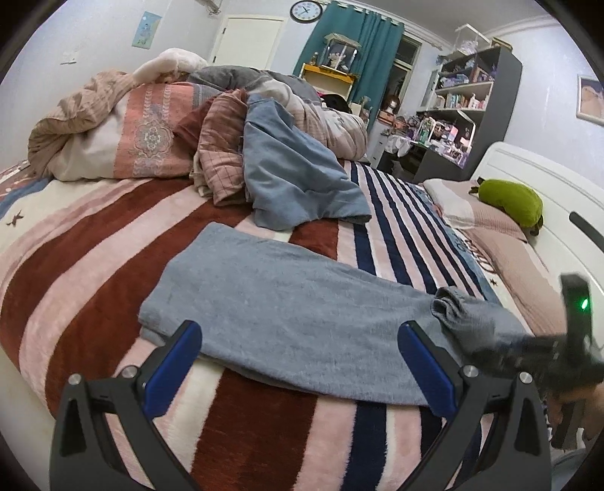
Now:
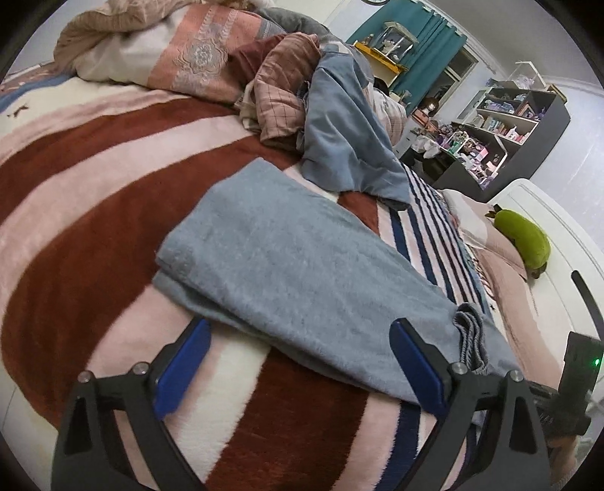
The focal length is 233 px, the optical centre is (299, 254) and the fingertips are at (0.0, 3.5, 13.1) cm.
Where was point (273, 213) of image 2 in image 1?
[218, 269]
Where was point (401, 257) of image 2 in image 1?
[357, 270]
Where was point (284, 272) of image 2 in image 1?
[227, 313]
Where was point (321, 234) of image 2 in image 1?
[265, 274]
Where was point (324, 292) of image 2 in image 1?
[264, 321]
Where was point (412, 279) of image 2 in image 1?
[367, 288]
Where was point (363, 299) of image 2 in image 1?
[304, 320]
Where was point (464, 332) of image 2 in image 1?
[443, 319]
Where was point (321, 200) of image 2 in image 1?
[268, 243]
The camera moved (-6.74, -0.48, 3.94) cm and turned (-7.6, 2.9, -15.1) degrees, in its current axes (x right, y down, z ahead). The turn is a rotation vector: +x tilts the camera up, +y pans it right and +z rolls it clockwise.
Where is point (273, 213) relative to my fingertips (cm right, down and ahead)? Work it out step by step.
Match in image 1: (218, 269)
Lens distortion: small
Without the rotation = (218, 269) rotated by (7.6, -2.9, 15.1) degrees = (207, 215)
Shift in x = 207 - 273 = -66 px
Pixels from centre = 207 - 299 = -92 px
Depth = (focal length * move right - pixels from centre * move ahead) / shift = (233 * (-6.74) - (-92) * 3.94) / (-66) = (-1570.42 - (-362.48)) / (-66) = -1207.94 / (-66) = 18.3 cm
Right of the camera = (x - centre x) * depth / focal length = (273 - 299) * 18.3 / 233 = -2.0 cm
Down from the camera = (y - centre y) * depth / focal length = (213 - 254) * 18.3 / 233 = -3.2 cm
From the fingertips = (right, down, depth) - fingertips = (-2.0, -3.2, 18.3) - (0.0, 3.5, 13.1) = (-2.0, -6.7, 5.2) cm
If I closed now, would that point be between the fingertips? no
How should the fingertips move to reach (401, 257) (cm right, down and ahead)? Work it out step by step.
Match in image 1: (357, 270)
Lens distortion: too large to triangulate
Depth by eye ≈ 26.6 cm
Right of the camera ≈ 12.5 cm
Down from the camera ≈ 0.3 cm
From the fingertips = (right, down, depth) - fingertips = (12.5, 0.3, 26.6) - (0.0, 3.5, 13.1) = (12.5, -3.2, 13.5) cm
If I closed now, would that point be between the fingertips? no
